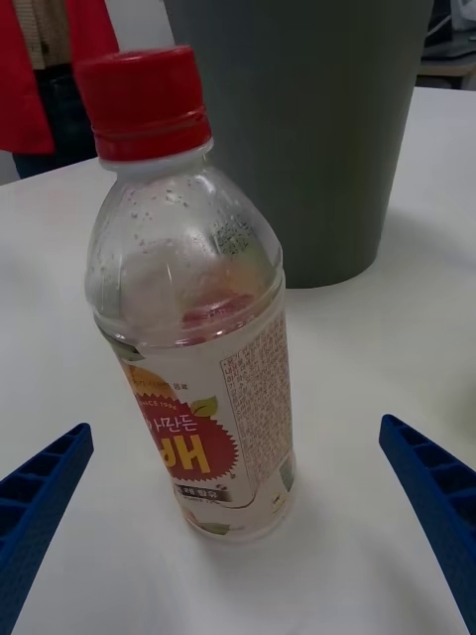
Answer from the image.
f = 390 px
**Question:** What's the distance from my viewpoint to the spot at pixel 304,101? Use a full sentence.
**Answer:** The scene depth at the spot at pixel 304,101 is 9.9 in.

**Question:** At what distance from the camera does the spot at pixel 461,232 appear? Use a full sentence.
**Answer:** Along the camera's viewing axis, the spot at pixel 461,232 is 16.0 in out.

**Question:** From the camera's point of view, which is nearer: the spot at pixel 204,428 or the spot at pixel 85,390? Use a full sentence.
**Answer:** From the camera's viewpoint, the closer of the spot at pixel 204,428 and the spot at pixel 85,390 is the spot at pixel 204,428.

**Question:** Need depth of the spot at pixel 249,119 from the camera. Use a full sentence.
**Answer:** The picture puts the spot at pixel 249,119 at a depth of 10.5 in.

**Question:** the depth at the spot at pixel 101,107? Use a full sentence.
**Answer:** Along the camera's viewing axis, the spot at pixel 101,107 is 3.7 in out.

**Question:** How far from the camera would you say the spot at pixel 109,497 is? Use a full sentence.
**Answer:** From the lens, the spot at pixel 109,497 is about 8.8 in away.

